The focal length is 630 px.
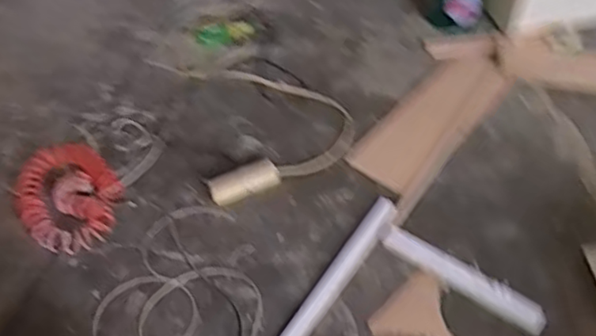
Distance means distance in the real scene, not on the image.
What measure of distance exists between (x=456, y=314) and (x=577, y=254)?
1.241ft

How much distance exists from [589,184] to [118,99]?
155.4cm

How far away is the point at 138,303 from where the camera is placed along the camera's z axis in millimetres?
1639

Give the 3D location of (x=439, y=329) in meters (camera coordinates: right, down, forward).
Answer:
(0.350, 0.398, 1.554)

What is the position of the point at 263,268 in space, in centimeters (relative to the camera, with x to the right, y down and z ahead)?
(-9.2, 27.1, 169.7)

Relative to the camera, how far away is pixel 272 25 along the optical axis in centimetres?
245.4

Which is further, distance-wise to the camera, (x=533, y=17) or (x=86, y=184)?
(x=533, y=17)

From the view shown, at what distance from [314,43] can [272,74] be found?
1.041ft

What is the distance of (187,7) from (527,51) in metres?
1.31

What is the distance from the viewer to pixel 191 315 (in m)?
1.61

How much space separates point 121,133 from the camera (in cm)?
206.2

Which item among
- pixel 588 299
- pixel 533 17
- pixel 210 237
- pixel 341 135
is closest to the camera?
pixel 588 299

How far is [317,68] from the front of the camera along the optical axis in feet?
8.03

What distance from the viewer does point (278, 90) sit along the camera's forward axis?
86.27 inches

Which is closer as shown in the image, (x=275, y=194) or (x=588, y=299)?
(x=588, y=299)

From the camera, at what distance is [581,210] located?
1.78 meters

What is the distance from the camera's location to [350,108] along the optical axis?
2.11 metres

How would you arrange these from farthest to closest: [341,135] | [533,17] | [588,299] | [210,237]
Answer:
[533,17] > [341,135] > [210,237] > [588,299]

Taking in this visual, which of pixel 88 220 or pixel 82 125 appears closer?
pixel 88 220

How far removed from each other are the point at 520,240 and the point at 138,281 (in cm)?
103.7

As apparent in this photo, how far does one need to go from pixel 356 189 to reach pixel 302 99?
431 millimetres

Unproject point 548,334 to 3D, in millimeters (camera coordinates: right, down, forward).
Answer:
(616, 411, 1555)

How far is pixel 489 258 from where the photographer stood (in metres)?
1.68
